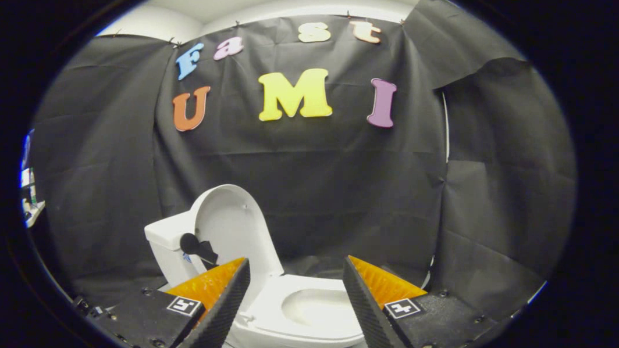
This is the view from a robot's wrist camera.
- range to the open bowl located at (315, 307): 50.0cm
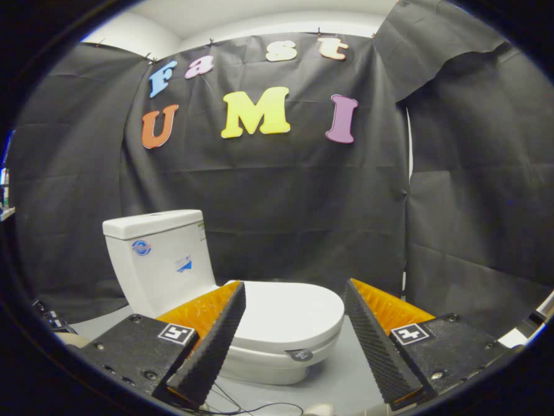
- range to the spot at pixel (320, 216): 108.3cm
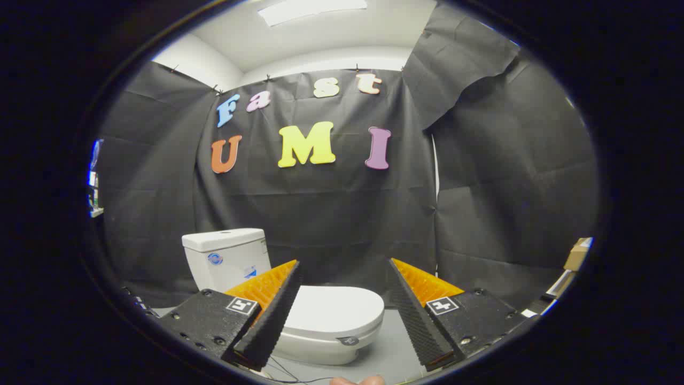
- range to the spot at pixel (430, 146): 91.0cm
